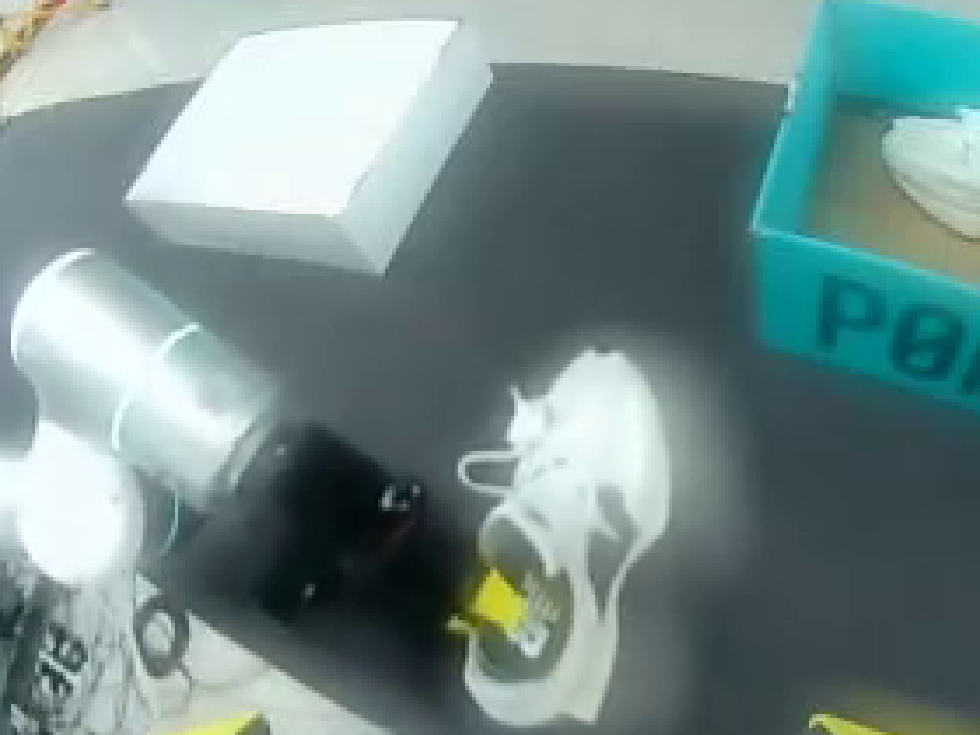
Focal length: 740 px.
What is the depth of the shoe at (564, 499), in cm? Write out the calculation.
True span ≈ 25.6 cm
Edges: (560, 377), (572, 716)
Span in pixels = √((572 - 560)² + (716 - 377)²) = 339 px
Depth = focal length × true span / span in pixels = 740 × 25.6 / 339 = 55.9 cm
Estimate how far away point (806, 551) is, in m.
0.526
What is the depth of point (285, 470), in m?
0.414
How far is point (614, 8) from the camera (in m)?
1.838
